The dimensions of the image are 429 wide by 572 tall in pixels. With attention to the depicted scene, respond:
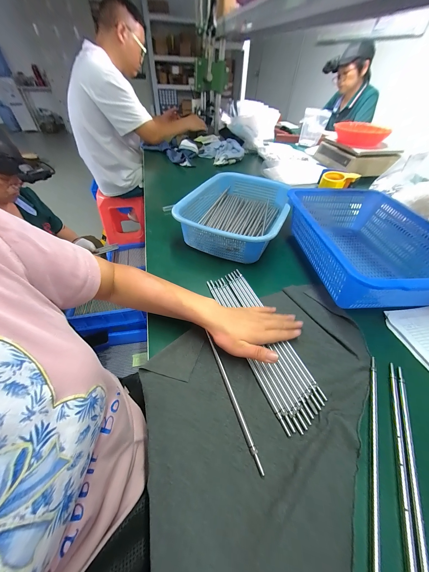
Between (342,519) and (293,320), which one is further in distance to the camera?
(293,320)

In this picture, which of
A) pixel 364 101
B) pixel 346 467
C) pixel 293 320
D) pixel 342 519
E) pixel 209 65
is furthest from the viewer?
pixel 364 101

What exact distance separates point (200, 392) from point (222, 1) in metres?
1.195

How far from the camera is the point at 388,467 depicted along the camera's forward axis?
234mm

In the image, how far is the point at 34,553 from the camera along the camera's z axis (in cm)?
14.3

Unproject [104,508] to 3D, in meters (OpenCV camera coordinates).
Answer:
(-0.139, 0.281, 0.257)

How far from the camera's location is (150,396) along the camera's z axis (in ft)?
0.918

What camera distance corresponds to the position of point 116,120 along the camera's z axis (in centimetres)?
86.6

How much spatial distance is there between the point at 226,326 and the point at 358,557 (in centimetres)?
25.0

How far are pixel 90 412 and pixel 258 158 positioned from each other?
1152 millimetres

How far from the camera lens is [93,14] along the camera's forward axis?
1.631 meters

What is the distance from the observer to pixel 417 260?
0.436m

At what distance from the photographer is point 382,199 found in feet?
1.715

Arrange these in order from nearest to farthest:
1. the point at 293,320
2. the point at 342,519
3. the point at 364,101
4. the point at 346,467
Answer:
the point at 342,519 → the point at 346,467 → the point at 293,320 → the point at 364,101

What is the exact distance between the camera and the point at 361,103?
1.187 m

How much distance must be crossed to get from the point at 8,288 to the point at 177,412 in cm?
22.7

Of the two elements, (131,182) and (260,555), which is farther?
(131,182)

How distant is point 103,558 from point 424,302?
616 millimetres

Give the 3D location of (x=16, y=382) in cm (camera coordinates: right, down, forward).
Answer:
(-14.9, 7.2, 15.3)

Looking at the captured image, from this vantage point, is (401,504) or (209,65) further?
(209,65)

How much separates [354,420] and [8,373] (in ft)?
1.218

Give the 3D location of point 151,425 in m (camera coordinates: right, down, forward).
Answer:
(-0.080, 0.176, 0.256)

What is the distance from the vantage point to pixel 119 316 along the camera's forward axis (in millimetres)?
1018
